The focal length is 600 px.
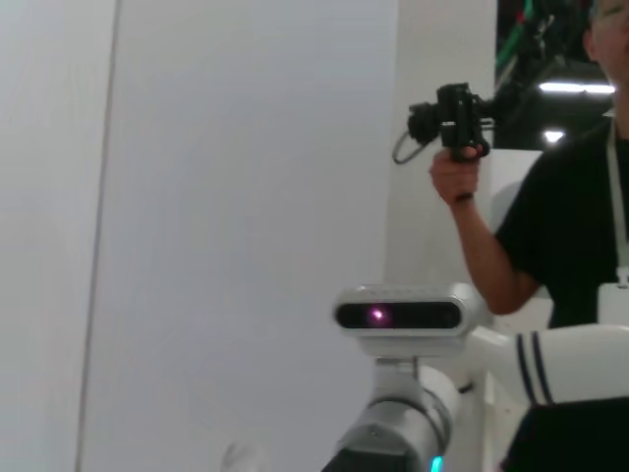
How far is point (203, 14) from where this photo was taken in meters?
0.806

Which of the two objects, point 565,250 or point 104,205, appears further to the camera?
point 565,250

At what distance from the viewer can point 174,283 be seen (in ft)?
2.538

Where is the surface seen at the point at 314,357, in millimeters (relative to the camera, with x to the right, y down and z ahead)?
(9, 152, 764)

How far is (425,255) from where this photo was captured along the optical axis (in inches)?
63.47

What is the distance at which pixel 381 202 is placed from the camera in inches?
31.05

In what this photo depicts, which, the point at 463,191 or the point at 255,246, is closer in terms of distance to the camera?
the point at 255,246

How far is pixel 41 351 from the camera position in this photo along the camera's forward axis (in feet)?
2.176

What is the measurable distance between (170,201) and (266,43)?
246 mm

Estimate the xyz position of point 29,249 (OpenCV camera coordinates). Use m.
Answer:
(-0.289, 0.011, 0.628)

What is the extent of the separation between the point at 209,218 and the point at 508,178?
10.304 feet

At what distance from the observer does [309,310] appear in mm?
771

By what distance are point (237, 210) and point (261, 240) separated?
0.166 feet

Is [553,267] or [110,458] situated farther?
[553,267]

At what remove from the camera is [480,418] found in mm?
1544

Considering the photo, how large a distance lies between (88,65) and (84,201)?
166mm

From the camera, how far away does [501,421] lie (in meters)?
1.536
